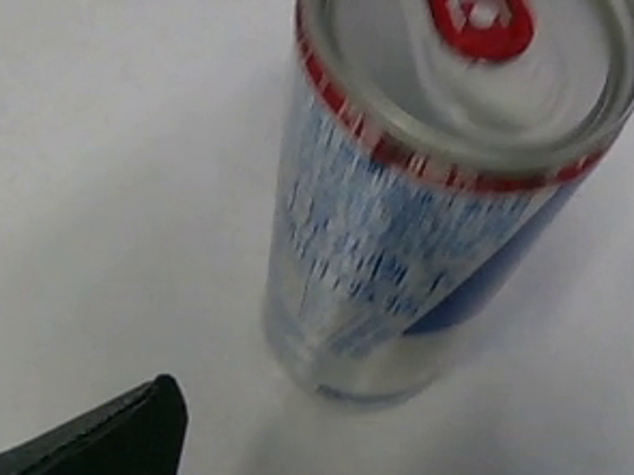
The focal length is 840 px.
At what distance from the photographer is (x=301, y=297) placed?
6.92 inches

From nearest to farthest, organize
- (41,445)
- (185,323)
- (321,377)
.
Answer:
(41,445) < (321,377) < (185,323)

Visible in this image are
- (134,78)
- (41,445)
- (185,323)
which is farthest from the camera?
(134,78)

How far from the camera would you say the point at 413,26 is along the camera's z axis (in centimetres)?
11.9

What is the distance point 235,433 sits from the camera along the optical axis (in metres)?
0.23

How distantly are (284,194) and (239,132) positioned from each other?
11.1 cm

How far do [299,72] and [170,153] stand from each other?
142 mm

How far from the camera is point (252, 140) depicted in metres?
0.26

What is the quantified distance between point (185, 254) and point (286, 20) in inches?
3.46

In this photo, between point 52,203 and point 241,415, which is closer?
point 241,415

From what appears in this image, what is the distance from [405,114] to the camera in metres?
0.11

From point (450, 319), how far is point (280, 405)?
0.08 m

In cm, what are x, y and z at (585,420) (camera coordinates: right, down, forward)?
(7.8, 5.3, 23.5)

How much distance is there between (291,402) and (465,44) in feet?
0.45

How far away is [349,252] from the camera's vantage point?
144 mm

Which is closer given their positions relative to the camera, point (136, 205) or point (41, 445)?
point (41, 445)

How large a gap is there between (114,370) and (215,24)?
0.12 meters

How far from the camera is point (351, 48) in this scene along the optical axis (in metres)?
0.12

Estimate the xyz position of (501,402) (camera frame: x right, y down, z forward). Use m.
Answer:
(0.053, 0.048, 0.235)

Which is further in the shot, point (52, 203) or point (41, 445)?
point (52, 203)

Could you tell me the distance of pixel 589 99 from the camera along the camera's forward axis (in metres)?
0.12

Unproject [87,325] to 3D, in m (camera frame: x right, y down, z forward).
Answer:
(-0.060, 0.024, 0.234)

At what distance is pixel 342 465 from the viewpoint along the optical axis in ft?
0.73
